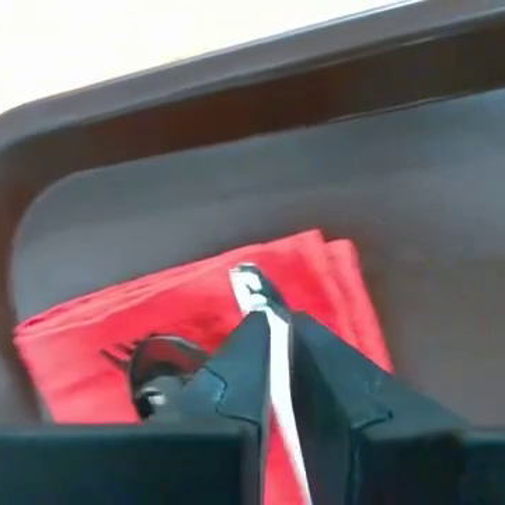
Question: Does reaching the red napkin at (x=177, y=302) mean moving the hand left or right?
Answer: left

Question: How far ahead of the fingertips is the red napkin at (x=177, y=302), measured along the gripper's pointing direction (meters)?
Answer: 0.030 meters

